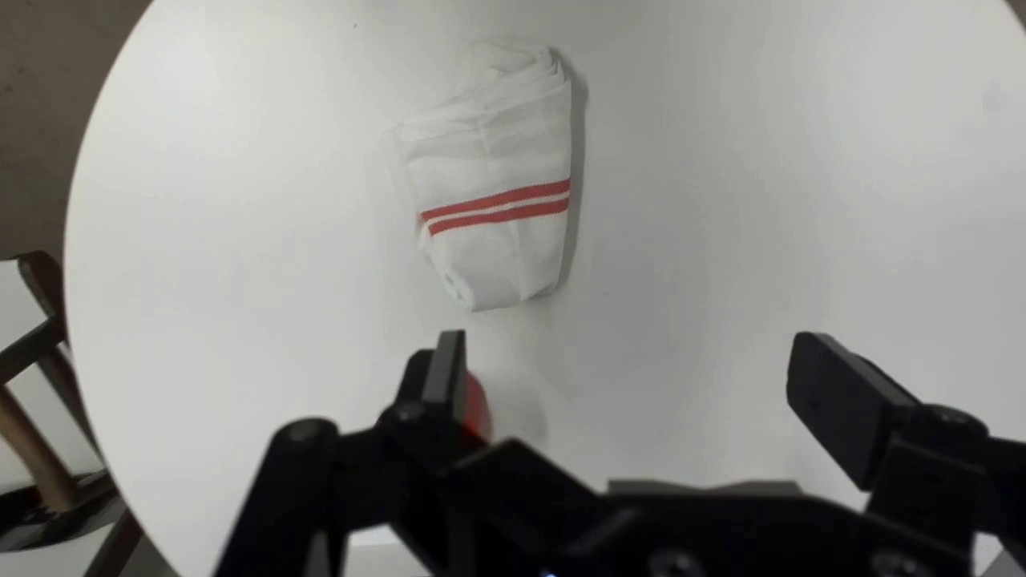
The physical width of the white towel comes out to 14.6 cm.
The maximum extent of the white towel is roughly 20.7 cm.
